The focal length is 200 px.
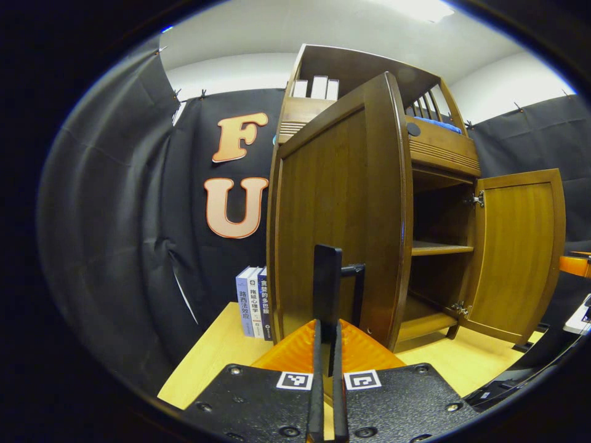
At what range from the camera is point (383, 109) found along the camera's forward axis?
12.6 cm

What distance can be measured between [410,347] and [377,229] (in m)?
0.58

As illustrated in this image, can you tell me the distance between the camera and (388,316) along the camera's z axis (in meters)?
0.12

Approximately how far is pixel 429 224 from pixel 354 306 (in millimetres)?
591

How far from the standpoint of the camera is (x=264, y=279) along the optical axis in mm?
577

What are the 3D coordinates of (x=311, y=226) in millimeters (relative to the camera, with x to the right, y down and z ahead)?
(19, 6, 235)

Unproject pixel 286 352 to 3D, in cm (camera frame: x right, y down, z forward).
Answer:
(-0.9, 8.1, 8.6)

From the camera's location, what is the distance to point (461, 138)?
35.2 centimetres

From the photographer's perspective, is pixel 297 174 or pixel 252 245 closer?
pixel 297 174

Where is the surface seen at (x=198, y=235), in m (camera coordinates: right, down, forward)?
(-0.470, 0.072, 0.866)

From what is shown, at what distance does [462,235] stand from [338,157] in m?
0.50

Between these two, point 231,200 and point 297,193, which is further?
point 231,200

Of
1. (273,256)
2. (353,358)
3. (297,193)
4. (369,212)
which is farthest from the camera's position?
(273,256)

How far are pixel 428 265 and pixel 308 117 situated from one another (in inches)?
25.49

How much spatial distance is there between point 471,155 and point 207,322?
4.519 feet

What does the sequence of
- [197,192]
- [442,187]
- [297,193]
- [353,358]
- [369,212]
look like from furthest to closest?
1. [197,192]
2. [442,187]
3. [297,193]
4. [369,212]
5. [353,358]

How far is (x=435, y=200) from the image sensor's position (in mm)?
539

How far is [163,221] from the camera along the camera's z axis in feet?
2.52

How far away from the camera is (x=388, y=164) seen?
126 mm

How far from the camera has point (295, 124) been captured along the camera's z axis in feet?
1.12

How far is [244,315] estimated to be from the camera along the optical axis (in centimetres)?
54.1

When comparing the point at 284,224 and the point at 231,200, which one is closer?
the point at 284,224

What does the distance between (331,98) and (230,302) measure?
1.01m
